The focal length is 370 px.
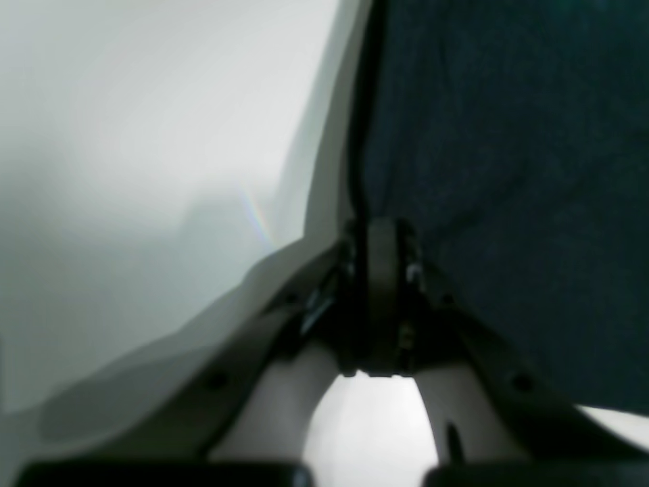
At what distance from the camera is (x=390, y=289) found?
95mm

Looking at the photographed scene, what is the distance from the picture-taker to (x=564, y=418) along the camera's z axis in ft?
0.166

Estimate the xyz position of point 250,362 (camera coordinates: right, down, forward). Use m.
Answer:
(-0.013, 0.021, 0.067)

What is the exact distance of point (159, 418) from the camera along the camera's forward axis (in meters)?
0.058

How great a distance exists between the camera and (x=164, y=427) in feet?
0.184

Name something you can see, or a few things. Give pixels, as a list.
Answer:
- dark cloth (574, 170)

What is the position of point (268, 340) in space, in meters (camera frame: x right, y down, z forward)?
(-0.010, 0.019, 0.072)

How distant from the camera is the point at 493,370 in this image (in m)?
0.060

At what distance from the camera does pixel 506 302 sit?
142mm

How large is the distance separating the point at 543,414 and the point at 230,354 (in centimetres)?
5.3

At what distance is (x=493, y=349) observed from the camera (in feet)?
0.214

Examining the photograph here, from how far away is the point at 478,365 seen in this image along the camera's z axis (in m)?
0.062
